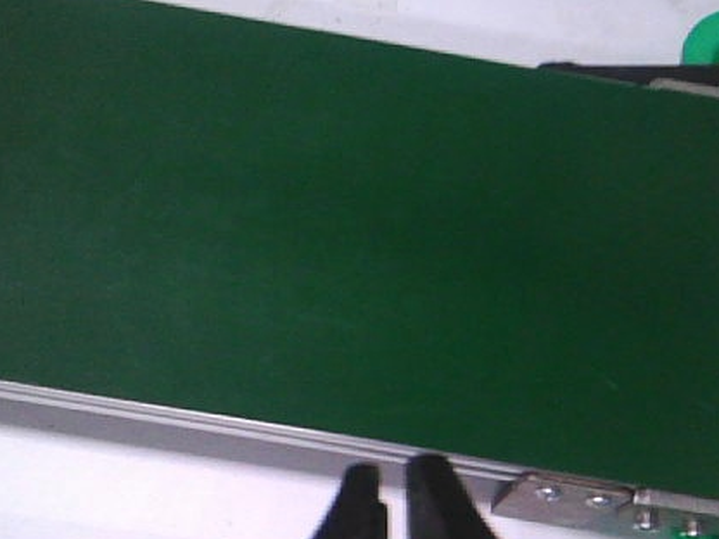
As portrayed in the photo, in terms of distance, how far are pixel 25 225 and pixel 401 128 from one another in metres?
0.13

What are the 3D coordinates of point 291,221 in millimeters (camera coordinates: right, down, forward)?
(-23, -16, 287)

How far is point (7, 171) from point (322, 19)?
0.573 ft

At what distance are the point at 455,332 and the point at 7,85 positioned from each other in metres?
0.18

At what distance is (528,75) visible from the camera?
12.41 inches

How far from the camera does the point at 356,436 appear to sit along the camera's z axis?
0.26 meters

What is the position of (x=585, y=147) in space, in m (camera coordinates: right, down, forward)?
(0.081, -0.044, 0.304)

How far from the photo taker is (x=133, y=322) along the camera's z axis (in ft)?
0.89

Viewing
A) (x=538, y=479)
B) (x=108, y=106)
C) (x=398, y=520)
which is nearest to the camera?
(x=398, y=520)

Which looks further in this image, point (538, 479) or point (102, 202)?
point (102, 202)

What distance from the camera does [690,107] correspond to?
12.32 inches

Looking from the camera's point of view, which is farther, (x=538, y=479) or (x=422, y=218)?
(x=422, y=218)

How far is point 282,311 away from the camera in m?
0.28

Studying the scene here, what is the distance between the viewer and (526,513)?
0.30 metres

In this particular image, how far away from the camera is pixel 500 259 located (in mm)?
285

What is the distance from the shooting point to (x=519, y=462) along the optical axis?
25.8 centimetres

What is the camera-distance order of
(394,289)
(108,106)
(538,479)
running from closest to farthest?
(538,479), (394,289), (108,106)

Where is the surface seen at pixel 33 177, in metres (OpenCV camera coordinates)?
(-0.108, -0.031, 0.290)

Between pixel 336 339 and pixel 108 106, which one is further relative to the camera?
pixel 108 106

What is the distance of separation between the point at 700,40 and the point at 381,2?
0.15m

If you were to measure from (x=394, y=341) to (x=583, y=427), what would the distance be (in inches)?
2.56

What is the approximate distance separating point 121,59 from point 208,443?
0.14 m

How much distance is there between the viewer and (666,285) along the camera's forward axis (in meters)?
0.28
